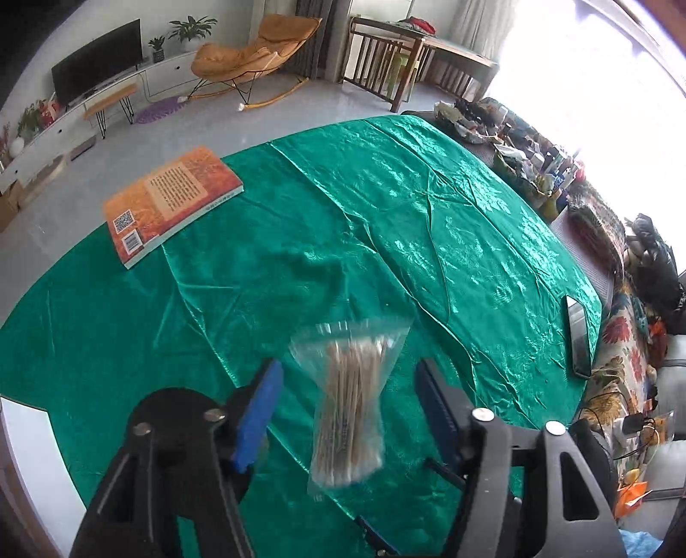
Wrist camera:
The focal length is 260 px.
Point (255,153) is less than 30in from camera, true? Return a boolean.
Answer:
true
How much more remote from the camera is point (484,298) than point (213,326) in inches? Just the number.
Answer:
3.3
Can you tell how far point (373,98) is from the camera in inches? Just the number.
Answer:
69.0
camera to point (223,389) distance pls
[inches] Just the number.
Answer:
9.5
From where the camera is, is point (533,112) the more distant one compared to point (246,199)? Return a boolean.
Answer:
true
How far apart, point to point, are point (484,298) and point (533,112) in inches? Just the number.
Answer:
121.1
